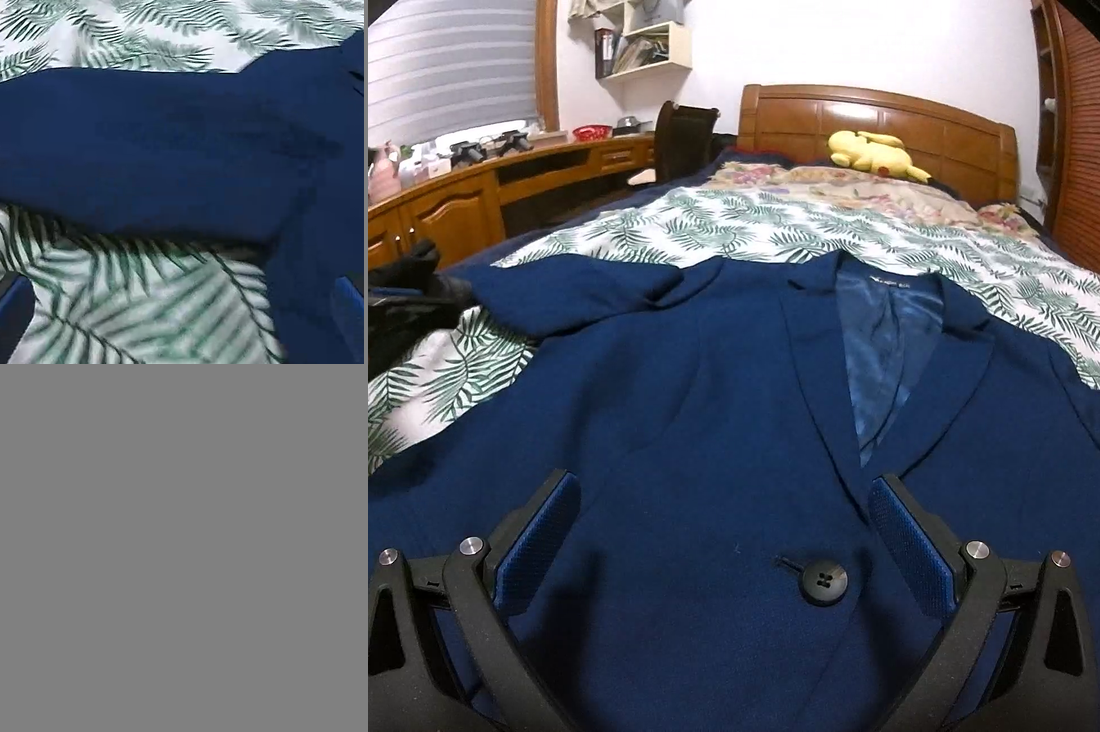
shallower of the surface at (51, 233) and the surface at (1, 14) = the surface at (51, 233)
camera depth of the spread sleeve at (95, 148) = 213 mm
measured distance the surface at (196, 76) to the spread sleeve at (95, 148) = 107 mm
